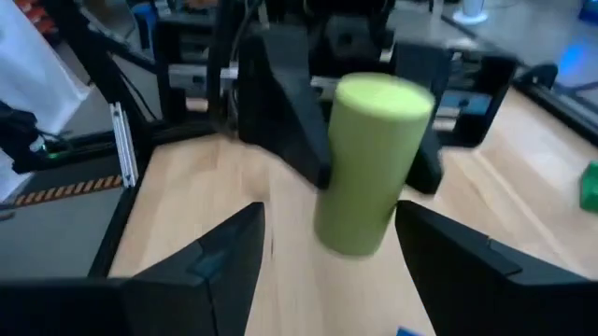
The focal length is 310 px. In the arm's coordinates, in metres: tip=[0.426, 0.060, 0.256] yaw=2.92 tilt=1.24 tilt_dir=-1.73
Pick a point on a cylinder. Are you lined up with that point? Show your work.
Cylinder: pixel (368, 163)
Spot straight below the gripper: (326, 217)
Offset right in the image ≈ 0.016 m
Offset up in the image ≈ 0.002 m
Image right, in the arm's axes = (cos(yaw), sin(yaw)) = (cos(2.92), sin(2.92)) = (-0.976, 0.220)
Image up, in the arm's axes = (-sin(yaw), cos(yaw)) = (-0.220, -0.976)
Move = offset right · image right + offset up · image up = 0.016 · (-0.976, 0.220) + 0.002 · (-0.220, -0.976) = (-0.016, 0.002) m
Target = tip + move = (0.426, 0.060) + (-0.016, 0.002) = (0.410, 0.062) m
Distance to move = √((-0.016)² + 0.002²) = 0.016 m
Lined up (within 0.02 m)? 0.016 < 0.02, so yes
